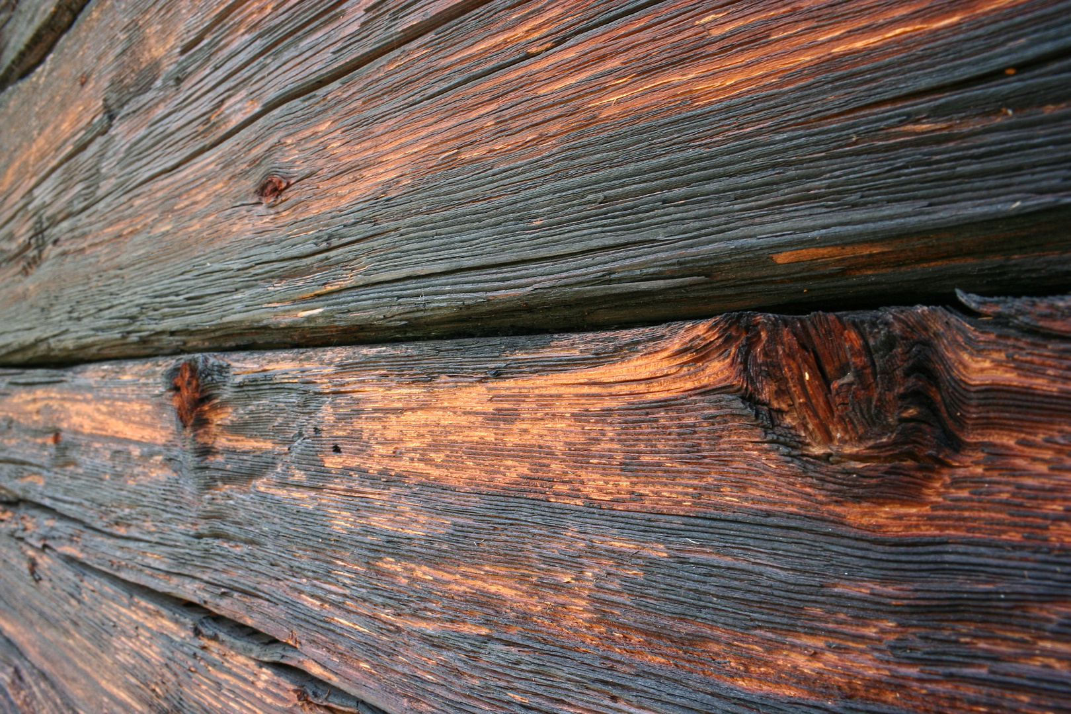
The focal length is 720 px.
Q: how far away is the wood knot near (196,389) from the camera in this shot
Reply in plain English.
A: Close to 16.0 inches.
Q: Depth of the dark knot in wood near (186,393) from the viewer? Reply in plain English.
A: 16.1 inches.
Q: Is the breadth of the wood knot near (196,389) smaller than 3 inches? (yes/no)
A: Yes
